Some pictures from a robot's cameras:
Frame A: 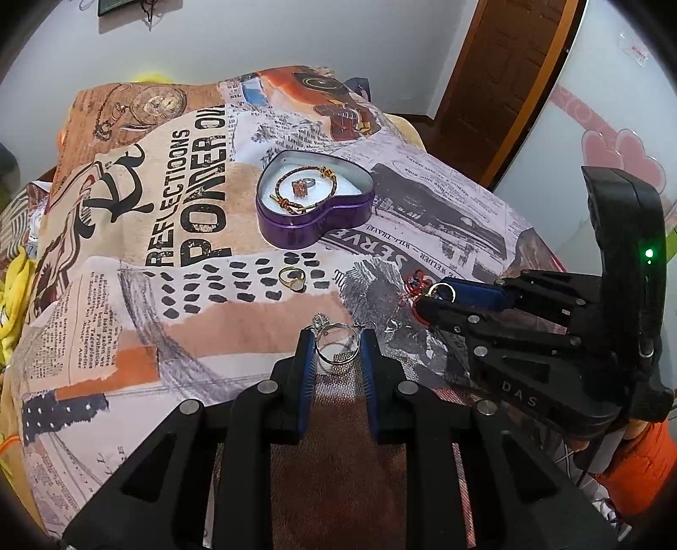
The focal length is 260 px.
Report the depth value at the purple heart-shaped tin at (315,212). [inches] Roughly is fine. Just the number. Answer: 7
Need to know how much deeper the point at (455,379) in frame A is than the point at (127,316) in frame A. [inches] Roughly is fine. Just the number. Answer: 1
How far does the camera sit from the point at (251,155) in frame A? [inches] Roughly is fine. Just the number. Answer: 9
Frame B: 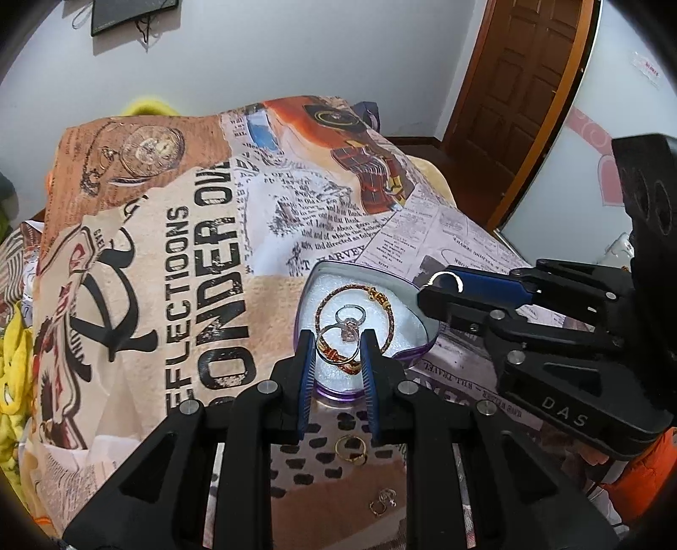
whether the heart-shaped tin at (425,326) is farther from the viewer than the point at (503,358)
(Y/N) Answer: Y
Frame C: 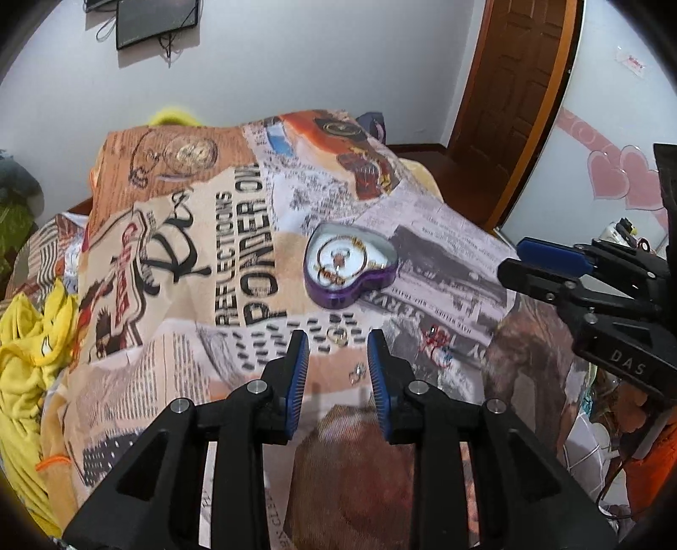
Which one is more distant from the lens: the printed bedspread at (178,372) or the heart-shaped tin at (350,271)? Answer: heart-shaped tin
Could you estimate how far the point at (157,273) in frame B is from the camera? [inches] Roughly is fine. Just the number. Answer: 7
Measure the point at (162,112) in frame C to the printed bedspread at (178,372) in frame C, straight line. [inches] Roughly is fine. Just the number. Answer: 53
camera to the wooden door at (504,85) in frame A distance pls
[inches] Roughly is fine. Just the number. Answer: 45
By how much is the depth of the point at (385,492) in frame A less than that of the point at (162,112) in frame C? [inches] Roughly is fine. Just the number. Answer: 31
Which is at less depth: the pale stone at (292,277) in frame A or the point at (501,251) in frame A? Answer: pale stone at (292,277) in frame A
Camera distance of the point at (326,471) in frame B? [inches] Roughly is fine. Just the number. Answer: 5
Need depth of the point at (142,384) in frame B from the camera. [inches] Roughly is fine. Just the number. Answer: 5
